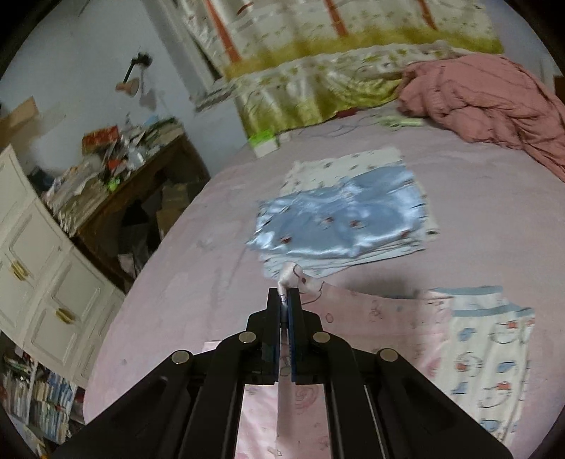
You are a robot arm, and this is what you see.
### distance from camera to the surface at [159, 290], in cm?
47.1

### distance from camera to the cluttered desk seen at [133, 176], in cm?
87.1

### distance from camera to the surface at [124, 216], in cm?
113.4

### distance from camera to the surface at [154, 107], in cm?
106.5

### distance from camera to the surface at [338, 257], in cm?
29.7

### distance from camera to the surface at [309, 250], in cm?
31.1

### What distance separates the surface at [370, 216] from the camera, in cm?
29.6

